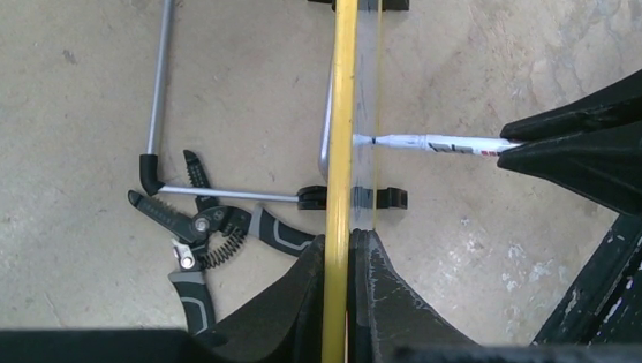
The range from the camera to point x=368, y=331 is 79mm.
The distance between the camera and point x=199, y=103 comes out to 340mm.
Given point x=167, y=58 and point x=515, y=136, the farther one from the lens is point x=167, y=58.
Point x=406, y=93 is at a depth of 360mm.
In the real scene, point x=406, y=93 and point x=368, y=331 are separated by 300mm, point to point.
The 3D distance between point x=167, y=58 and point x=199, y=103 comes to 37mm.
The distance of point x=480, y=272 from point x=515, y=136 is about 130mm.
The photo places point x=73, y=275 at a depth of 320mm.
